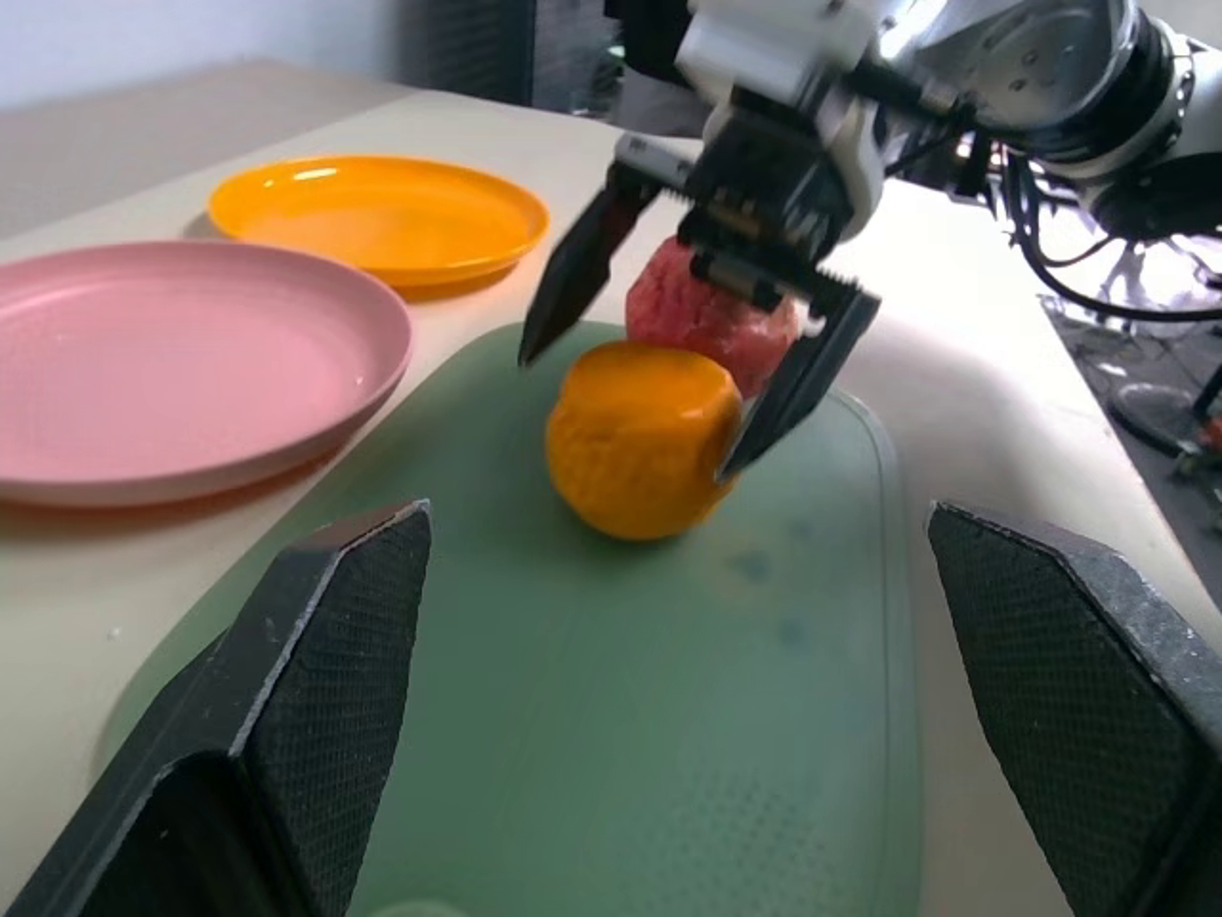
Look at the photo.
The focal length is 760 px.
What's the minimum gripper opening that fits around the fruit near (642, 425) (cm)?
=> around 5.8 cm
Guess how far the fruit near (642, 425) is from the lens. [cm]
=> around 23.0 cm
